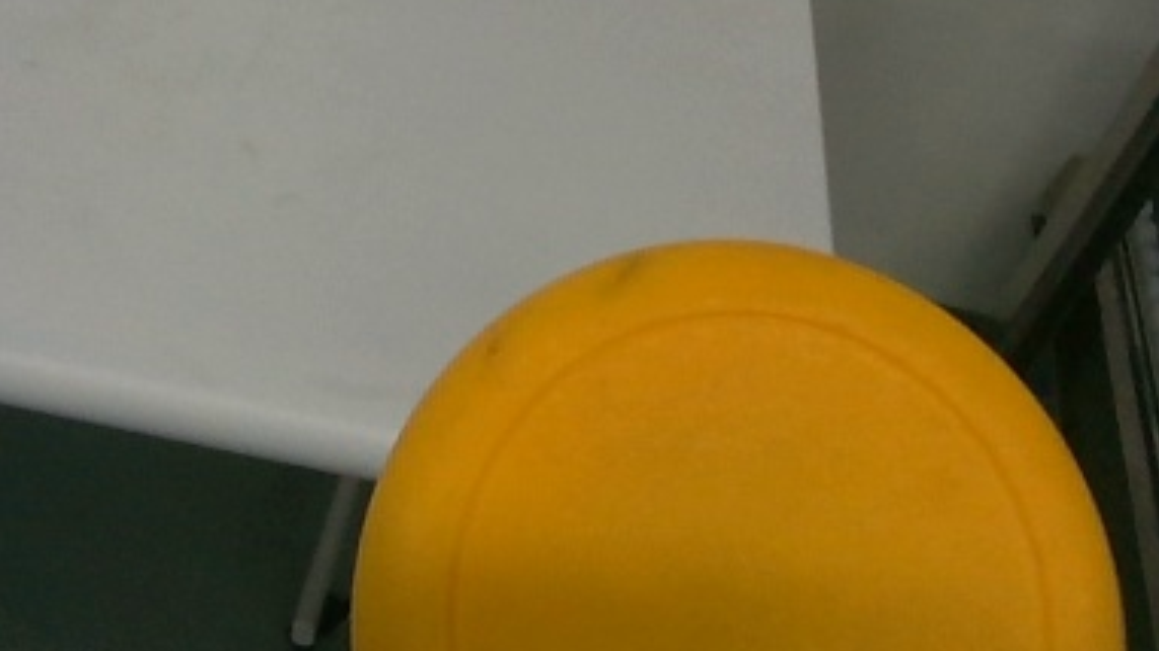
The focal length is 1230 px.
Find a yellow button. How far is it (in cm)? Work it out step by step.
Pixel: (737, 603)
Edge pixels: (357, 579), (1111, 579)
Apparent size = 1111 - 357 = 754 px
Real size ≈ 4.0 cm
Distance = focal length × real size / apparent size = 1230 × 4.0 / 754 = 6.5 cm
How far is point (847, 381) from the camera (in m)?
0.065
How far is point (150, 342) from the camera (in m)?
0.416
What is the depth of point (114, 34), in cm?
53.1
